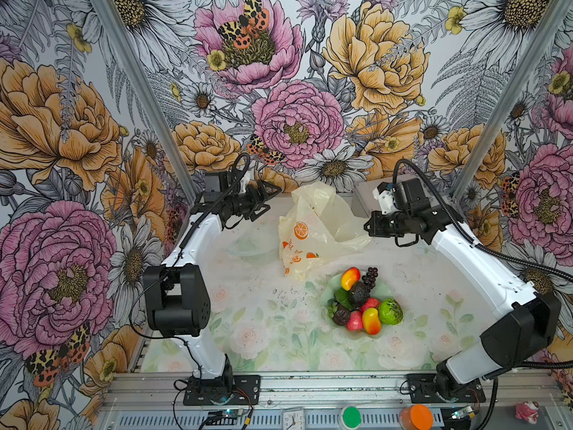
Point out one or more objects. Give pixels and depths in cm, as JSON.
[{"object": "dark purple grape bunch", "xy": [369, 279], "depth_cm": 90.5}, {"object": "green leaf fruit", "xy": [342, 296], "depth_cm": 86.4}, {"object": "dark brown mangosteen", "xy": [341, 316], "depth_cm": 80.8}, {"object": "pink red peach", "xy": [355, 323], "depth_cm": 81.4}, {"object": "dark avocado", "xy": [360, 292], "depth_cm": 83.0}]
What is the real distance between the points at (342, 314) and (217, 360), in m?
0.355
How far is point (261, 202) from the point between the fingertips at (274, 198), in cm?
10.1
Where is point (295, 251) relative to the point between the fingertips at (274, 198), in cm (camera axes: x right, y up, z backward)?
6.5, -17.0, -1.5
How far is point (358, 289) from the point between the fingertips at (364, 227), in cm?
18.9
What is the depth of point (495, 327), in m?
0.462
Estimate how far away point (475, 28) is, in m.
0.804
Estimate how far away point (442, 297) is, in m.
0.937
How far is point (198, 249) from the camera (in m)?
0.544
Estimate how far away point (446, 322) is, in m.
0.881
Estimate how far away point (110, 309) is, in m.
0.762
